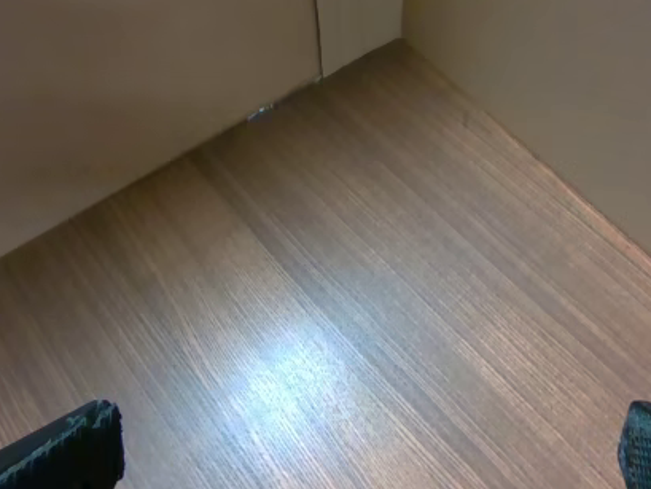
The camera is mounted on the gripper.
Relative to the point at column 61, row 481, the point at column 225, row 125 is further back by 49.0 cm.
A string stretched from the point at column 61, row 481 to the point at column 225, row 125 would measure 52.1 cm.
From the viewpoint of this photo, the point at column 210, row 64 is 50.8 cm away.
The point at column 645, row 287 has a depth from the camera of 44.3 cm.
Seen from the camera, the point at column 510, row 402 lies at a depth of 40.7 cm.
The z-distance from the camera to the point at column 350, row 163 is 53.9 cm.
